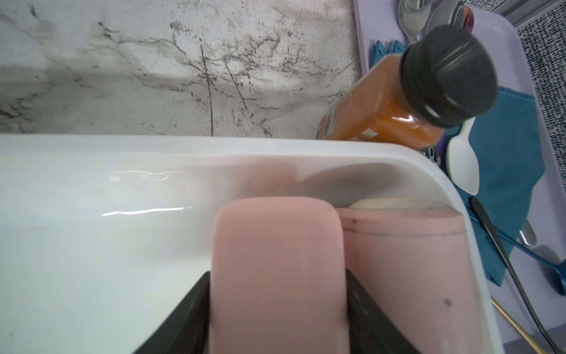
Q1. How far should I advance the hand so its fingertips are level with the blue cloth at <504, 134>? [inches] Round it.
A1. Close to 7in.

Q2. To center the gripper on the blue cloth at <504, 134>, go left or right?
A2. Right, as far as I can tell.

